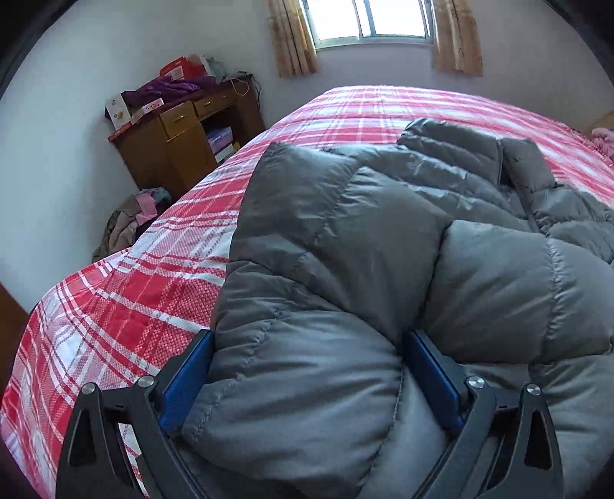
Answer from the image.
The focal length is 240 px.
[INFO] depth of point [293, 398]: 2.8 inches
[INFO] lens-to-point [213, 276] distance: 6.8 inches
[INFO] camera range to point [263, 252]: 4.6 inches
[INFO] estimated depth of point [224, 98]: 51.9 inches
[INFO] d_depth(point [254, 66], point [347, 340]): 53.5 inches
